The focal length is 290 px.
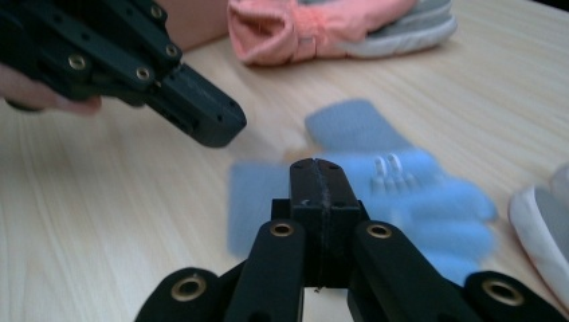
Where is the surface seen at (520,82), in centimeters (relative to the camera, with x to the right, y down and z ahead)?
(20.1, -6.7, 24.5)

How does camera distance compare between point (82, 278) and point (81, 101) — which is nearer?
point (81, 101)

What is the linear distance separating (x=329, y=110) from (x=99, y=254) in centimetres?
17.8

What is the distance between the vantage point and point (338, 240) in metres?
0.073

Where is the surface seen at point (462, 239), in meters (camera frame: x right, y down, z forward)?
(0.100, 0.043, 0.161)

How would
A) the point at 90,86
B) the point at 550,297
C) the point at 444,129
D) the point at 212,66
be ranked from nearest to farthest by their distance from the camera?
the point at 90,86, the point at 550,297, the point at 444,129, the point at 212,66

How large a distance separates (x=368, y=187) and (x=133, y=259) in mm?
147

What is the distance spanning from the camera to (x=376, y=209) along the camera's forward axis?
16.5cm

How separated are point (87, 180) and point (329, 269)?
0.206 metres

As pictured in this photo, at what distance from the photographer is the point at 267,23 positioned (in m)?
0.240

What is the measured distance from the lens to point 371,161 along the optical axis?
0.600 ft

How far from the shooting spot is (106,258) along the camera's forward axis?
175 mm

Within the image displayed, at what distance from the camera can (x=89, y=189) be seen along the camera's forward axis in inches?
8.10

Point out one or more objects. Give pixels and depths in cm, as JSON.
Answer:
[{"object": "blue gloves", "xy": [404, 195], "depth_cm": 17.1}]

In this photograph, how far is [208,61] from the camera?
0.946 feet

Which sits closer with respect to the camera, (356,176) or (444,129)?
(356,176)

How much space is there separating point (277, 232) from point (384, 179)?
12.5 cm

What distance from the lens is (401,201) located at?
16.8cm
